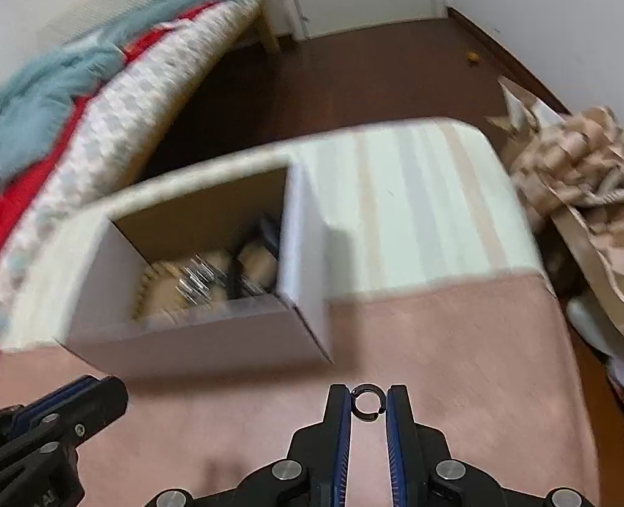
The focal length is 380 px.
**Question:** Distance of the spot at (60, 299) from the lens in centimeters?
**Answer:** Seen from the camera, the spot at (60, 299) lies at a depth of 36.6 cm.

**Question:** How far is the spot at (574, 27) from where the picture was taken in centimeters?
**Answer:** As far as I can tell, the spot at (574, 27) is 73.2 cm from the camera.

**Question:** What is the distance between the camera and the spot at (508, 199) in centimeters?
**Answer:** The distance from the camera to the spot at (508, 199) comes out to 26.9 cm.

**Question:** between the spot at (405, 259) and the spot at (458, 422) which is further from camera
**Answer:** Of the spot at (405, 259) and the spot at (458, 422), the more distant from the viewpoint is the spot at (405, 259).

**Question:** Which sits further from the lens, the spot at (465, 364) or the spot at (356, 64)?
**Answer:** As for the spot at (356, 64) and the spot at (465, 364), the farther away is the spot at (356, 64).

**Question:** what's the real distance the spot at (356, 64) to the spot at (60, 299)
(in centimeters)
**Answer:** From the spot at (356, 64) to the spot at (60, 299) it is 164.5 cm.

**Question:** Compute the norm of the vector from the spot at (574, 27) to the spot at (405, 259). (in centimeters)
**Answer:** The straight-line distance between the spot at (574, 27) and the spot at (405, 259) is 103.8 cm.

